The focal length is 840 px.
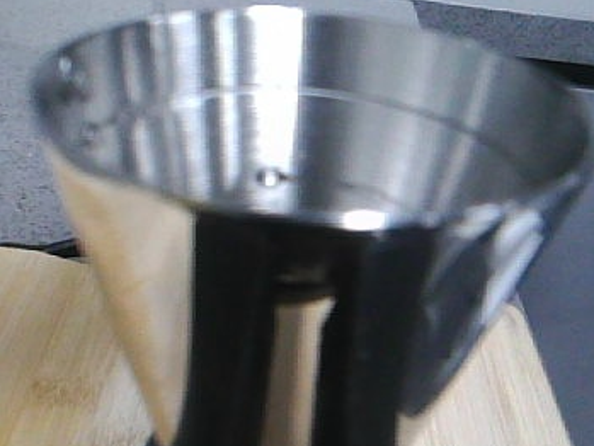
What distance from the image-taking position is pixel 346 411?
6.6 cm

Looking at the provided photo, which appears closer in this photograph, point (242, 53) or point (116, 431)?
point (242, 53)

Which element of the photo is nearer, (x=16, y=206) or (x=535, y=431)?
(x=535, y=431)

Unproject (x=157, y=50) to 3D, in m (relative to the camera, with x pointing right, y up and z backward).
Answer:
(-0.016, 0.020, -0.095)

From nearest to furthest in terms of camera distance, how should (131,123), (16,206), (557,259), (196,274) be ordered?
1. (196,274)
2. (131,123)
3. (16,206)
4. (557,259)

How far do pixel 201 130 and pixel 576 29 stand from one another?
715 mm

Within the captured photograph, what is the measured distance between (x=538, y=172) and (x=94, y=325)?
20.8 centimetres

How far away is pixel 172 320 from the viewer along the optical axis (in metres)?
0.062

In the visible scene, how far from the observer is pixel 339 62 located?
0.319 ft

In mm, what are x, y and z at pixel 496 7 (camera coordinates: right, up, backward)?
(173, 187, -742)

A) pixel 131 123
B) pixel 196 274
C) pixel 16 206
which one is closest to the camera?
pixel 196 274

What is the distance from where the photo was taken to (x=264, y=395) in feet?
0.210

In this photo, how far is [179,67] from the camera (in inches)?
3.81

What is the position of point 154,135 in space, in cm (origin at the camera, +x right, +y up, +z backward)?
(-1.6, 1.0, -9.5)

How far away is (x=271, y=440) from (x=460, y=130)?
0.042m

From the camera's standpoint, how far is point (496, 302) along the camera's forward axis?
0.226ft

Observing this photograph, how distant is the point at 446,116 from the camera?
0.306 feet

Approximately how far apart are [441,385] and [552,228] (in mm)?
17

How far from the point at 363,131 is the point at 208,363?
1.50 inches

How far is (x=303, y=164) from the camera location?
9.5cm

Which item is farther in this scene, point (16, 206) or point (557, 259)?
point (557, 259)

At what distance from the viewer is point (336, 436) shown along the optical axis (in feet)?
0.226

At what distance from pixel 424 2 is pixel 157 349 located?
0.710 m
